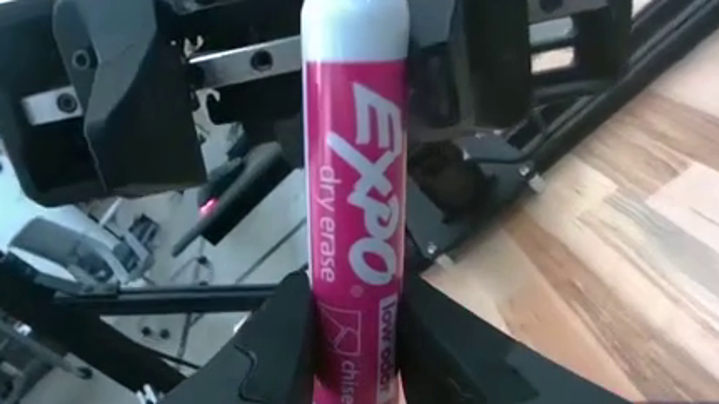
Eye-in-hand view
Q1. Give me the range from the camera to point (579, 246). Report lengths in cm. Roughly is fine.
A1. 42cm

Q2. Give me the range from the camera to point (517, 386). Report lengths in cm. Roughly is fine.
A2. 6cm

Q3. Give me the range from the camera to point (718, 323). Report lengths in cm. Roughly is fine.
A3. 32cm

